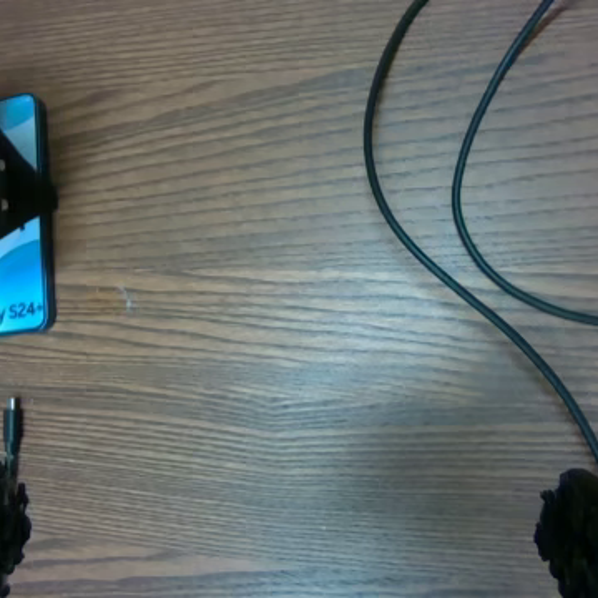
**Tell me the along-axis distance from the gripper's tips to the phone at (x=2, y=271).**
244 millimetres.

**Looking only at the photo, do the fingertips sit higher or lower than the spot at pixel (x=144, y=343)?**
Lower.

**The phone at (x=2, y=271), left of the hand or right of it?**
Left.

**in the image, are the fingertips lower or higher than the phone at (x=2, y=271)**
Lower.

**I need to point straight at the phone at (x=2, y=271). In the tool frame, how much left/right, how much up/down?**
187 millimetres left; 56 millimetres down.

